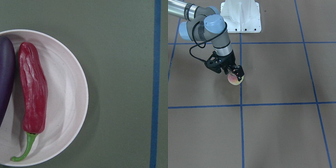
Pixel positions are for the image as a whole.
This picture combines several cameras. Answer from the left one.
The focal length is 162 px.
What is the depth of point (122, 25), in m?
0.265
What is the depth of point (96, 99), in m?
0.260
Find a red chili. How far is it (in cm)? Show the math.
Position in the image: (33, 94)
Opposite edges: (27, 155), (35, 47)
Apparent size = √((35 − 27)² + (155 − 47)²) = 108 px
Physical size ≈ 15.9 cm
Distance = focal length × physical size ÷ apparent size = 162 × 15.9 ÷ 108 = 23.9 cm
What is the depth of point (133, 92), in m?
0.260
